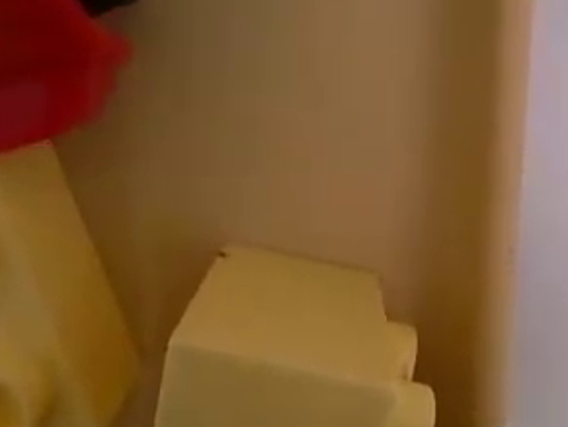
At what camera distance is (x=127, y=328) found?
0.098 meters

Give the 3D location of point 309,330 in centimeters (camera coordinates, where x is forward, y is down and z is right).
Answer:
(7.6, 1.2, 0.2)

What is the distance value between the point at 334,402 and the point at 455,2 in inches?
1.80

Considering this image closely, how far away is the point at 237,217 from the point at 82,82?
28mm

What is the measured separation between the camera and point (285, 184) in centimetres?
9.2

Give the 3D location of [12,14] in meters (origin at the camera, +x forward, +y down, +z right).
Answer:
(0.066, -0.017, -0.024)

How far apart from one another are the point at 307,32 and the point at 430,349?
41 mm

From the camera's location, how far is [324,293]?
85 mm

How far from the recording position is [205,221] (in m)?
0.094

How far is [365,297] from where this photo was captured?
8.6cm

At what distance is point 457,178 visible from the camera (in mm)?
90

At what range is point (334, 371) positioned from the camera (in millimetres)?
70

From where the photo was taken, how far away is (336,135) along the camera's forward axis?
0.090 metres

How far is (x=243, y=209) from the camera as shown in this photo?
0.093m

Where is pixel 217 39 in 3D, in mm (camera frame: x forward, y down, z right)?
(89, -20, -8)

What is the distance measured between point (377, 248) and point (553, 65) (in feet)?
0.096
